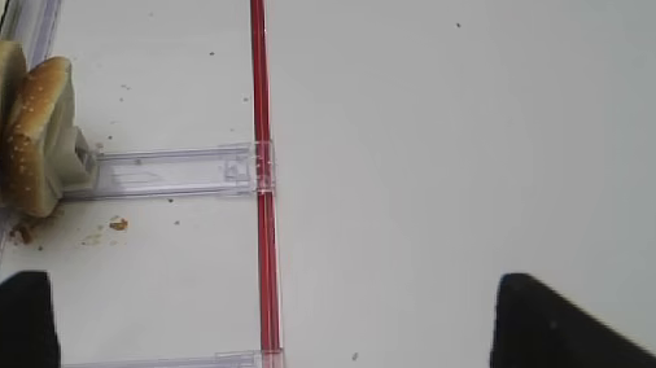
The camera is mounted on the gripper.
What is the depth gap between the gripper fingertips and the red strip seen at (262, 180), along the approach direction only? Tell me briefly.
Approximately 0.268 m.

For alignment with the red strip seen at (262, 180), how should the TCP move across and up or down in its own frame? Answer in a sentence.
Shift 0.007 m to the left and 0.094 m down.

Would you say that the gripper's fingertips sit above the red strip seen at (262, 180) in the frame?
No.

